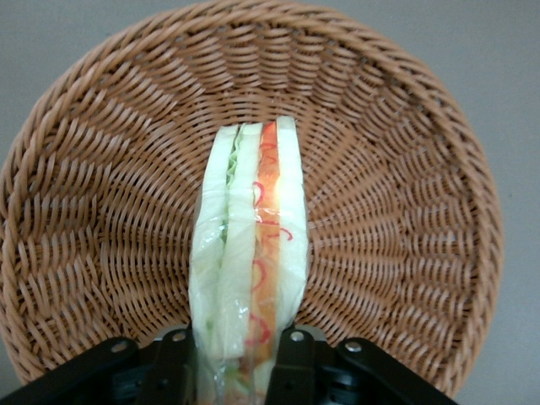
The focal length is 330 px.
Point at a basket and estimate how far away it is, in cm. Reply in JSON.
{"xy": [101, 195], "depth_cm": 22.0}
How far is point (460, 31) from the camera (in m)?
0.24
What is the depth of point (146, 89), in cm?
19.6
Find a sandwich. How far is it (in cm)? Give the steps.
Position in the image: (251, 252)
Endpoints: (190, 260), (308, 260)
Apparent size = 308 − 190 = 118 px
Real size ≈ 5.0 cm
Distance from the camera = focal length × real size / apparent size = 330 × 5.0 / 118 = 14.0 cm
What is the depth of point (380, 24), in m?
0.24
